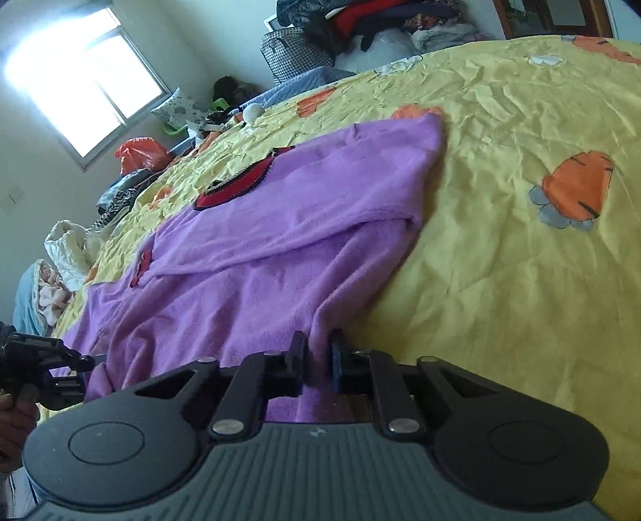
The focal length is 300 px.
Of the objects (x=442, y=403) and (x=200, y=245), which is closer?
(x=442, y=403)

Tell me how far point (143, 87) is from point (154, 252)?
2578 mm

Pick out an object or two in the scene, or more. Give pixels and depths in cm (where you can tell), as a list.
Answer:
- window (80, 76)
- yellow bedspread (521, 280): 12.2 cm

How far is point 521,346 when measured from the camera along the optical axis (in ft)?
0.34

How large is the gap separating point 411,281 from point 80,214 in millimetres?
2373

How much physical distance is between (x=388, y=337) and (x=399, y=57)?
183.5 cm

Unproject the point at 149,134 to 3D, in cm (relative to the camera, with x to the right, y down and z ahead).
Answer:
(-142.5, -114.8, 206.2)

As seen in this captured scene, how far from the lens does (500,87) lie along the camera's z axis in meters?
0.25

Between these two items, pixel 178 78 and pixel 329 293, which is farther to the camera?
pixel 178 78

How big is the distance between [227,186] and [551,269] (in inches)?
14.40

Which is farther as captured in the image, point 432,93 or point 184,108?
point 184,108

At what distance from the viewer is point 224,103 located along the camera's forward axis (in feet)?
7.52

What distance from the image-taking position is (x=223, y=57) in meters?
2.32

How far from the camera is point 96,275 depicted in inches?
21.53

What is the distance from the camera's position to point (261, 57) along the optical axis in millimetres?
2240

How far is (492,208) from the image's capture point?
0.16 m

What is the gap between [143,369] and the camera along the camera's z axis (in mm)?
228

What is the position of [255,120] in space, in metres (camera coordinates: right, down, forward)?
(-0.160, -0.383, 0.689)
